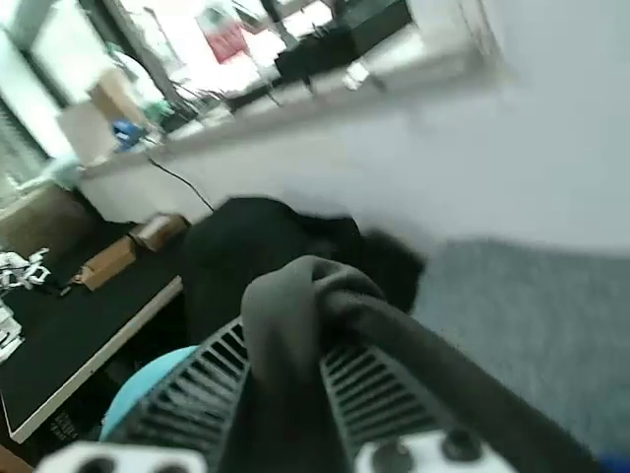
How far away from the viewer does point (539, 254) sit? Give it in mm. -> 537 mm.
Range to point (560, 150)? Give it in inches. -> 18 in.
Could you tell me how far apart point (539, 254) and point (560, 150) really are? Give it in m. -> 0.14 m.
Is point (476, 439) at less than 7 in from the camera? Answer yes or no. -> Yes.
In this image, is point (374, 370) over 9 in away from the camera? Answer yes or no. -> No.
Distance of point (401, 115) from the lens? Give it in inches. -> 21 in.
